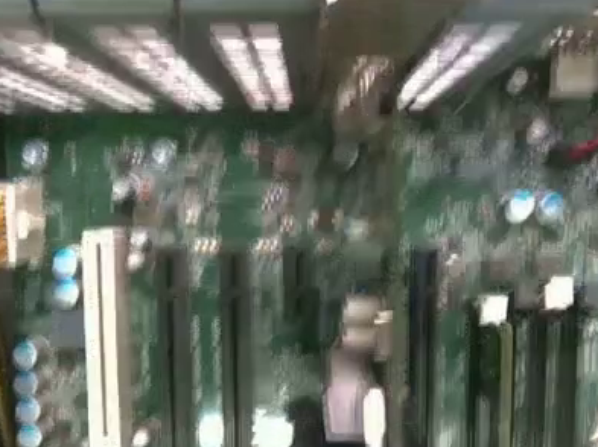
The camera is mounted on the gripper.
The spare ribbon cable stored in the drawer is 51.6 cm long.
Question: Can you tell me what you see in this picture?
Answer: A blurry close-up of a green circuit board with long expansion slots and small round components, with bright slotted openings in a grey panel along the top.

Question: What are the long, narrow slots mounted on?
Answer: On a green circuit board

Question: Not the pixel distance, the real one: how far is the motherboard at <212, 193> from pixel <229, 233>? Measure in mm. A rough figure will do. Tell me briefly.
Answer: It comes to 14 mm.

Question: Please give distance of pixel <177, 298> from pixel <530, 125>. Measure in mm. A rough figure will do. Tell me briefly.
Answer: Close to 126 mm.

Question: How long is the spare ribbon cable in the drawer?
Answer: The spare ribbon cable is 51.6 cm long.

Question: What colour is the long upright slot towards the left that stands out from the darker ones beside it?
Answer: White or cream

Question: Compute the depth of pixel <530, 125> in camera coordinates. Measure in mm. A rough figure will do. Tell me briefly.
Answer: Looks like 187 mm.

Question: What is the depth value of the motherboard at <212, 193>? Measure in mm. A rough figure will do. Tell me briefly.
Answer: The camera is 196 mm from the motherboard at <212, 193>.

